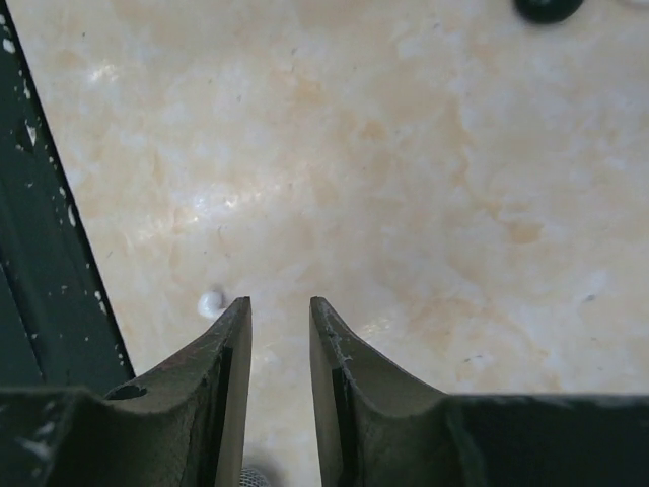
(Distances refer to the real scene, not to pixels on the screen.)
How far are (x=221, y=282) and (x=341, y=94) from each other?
146 mm

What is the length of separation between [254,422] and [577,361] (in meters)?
0.214

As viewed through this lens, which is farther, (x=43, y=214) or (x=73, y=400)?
(x=43, y=214)

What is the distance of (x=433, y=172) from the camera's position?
28.1 centimetres

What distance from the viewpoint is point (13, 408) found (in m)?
0.031

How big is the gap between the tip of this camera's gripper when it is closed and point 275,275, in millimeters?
144

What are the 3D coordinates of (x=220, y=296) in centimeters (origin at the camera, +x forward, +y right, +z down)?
(29.1, -7.0, 3.6)

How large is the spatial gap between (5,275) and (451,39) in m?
0.340

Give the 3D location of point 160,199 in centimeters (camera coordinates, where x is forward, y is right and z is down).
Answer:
(29.1, -11.2, -3.0)

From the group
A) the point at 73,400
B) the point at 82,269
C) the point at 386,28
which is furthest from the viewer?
the point at 82,269

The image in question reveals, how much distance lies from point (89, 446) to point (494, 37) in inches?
11.95

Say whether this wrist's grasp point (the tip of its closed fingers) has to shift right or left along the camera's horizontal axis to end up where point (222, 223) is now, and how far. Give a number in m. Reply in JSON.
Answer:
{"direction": "left", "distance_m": 0.054}

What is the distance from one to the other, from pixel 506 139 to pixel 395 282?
0.111 m

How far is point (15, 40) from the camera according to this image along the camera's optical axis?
288 mm

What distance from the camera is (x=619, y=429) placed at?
34 millimetres

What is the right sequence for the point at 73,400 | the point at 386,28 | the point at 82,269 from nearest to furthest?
the point at 73,400 < the point at 386,28 < the point at 82,269

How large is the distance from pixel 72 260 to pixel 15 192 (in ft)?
0.208

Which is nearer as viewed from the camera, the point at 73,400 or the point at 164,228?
the point at 73,400

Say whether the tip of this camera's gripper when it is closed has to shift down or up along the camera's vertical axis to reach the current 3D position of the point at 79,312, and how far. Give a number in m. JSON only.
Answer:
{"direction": "down", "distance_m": 0.028}

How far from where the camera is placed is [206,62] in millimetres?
283

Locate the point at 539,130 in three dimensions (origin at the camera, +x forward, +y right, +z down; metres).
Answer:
(0.276, 0.131, -0.069)

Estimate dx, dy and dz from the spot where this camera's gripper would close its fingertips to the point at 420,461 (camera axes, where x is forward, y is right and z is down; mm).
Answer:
(-105, 24, 0)

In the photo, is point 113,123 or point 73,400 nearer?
point 73,400

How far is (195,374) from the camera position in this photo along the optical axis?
8.1 cm

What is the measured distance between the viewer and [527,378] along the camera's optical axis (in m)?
0.288

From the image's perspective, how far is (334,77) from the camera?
0.918 feet

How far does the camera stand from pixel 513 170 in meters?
0.279
